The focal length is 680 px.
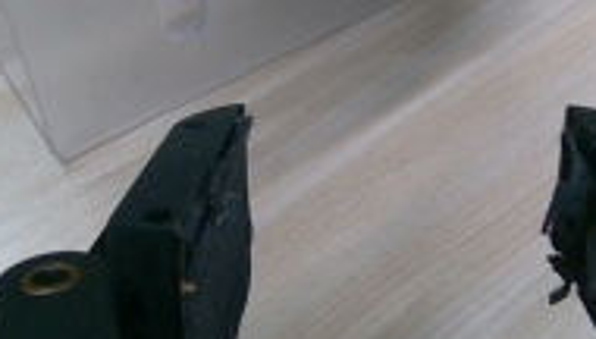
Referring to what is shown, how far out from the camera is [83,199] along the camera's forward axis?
168 mm

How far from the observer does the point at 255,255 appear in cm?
16.3

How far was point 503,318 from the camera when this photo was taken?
0.159 m

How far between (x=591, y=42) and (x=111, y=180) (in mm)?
152

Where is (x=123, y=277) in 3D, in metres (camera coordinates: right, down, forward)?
(-0.019, 0.012, 0.076)

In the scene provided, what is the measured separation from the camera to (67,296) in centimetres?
7.0

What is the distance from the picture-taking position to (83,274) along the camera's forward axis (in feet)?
0.239

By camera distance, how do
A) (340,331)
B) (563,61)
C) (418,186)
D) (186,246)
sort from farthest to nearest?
(563,61) → (418,186) → (340,331) → (186,246)

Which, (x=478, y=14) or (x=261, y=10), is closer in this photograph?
(x=261, y=10)

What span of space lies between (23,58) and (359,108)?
90mm

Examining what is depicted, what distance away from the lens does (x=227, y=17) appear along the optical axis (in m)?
0.161

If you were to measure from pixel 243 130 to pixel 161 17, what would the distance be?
0.058 metres

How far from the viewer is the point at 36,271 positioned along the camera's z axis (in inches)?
2.92

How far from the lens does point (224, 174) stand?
90 millimetres

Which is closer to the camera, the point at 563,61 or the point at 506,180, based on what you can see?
the point at 506,180

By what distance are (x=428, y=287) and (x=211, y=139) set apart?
8.7 centimetres

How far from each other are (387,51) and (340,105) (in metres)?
0.026

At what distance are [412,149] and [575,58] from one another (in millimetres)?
68

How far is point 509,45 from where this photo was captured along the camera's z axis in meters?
0.207

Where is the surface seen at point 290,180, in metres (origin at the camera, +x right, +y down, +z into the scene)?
(-0.002, 0.003, 0.175)

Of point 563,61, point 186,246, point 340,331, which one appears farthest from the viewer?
point 563,61

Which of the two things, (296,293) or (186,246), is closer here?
(186,246)

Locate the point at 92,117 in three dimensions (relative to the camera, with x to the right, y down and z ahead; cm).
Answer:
(-4.7, -1.2, 16.0)
